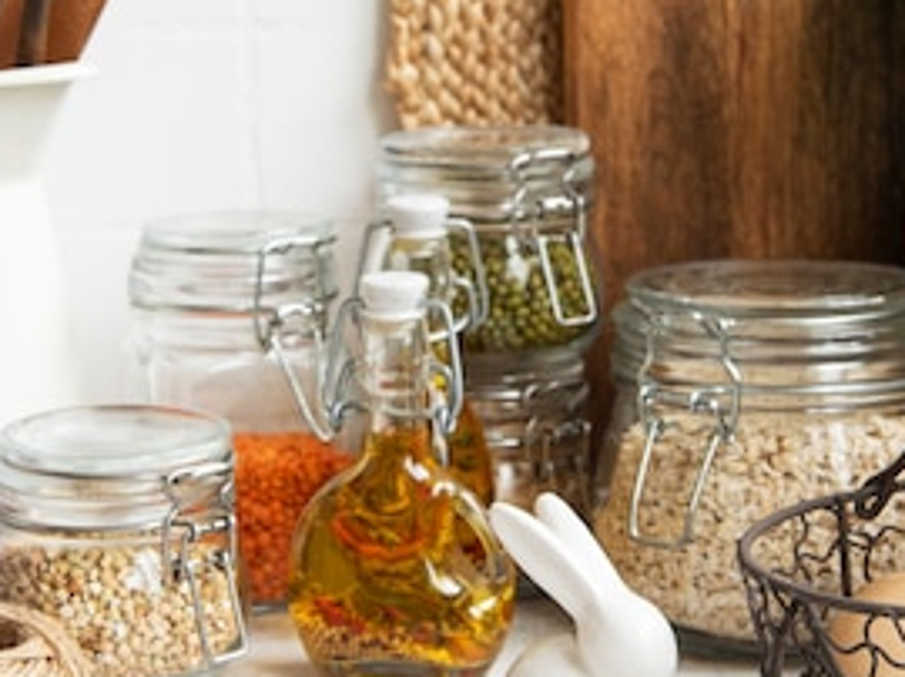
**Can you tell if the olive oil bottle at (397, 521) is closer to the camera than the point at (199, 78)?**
Yes.

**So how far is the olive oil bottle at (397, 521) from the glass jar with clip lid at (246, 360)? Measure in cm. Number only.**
13.3

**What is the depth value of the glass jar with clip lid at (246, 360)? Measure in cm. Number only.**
131.1

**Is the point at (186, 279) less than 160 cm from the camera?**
Yes.

